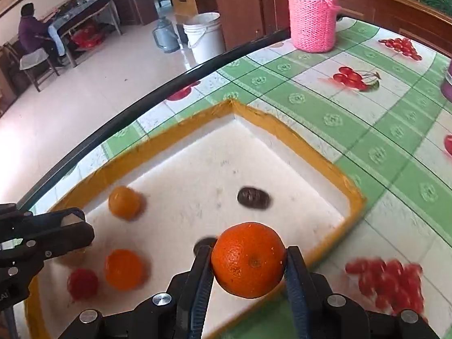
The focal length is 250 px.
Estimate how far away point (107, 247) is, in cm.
21.6
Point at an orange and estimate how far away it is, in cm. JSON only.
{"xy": [248, 253], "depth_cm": 10.4}
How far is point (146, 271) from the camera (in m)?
0.200
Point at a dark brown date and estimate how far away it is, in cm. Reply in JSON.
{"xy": [251, 197], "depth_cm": 21.3}
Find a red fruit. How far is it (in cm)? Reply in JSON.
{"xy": [82, 281], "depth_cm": 17.5}
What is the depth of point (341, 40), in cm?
38.5
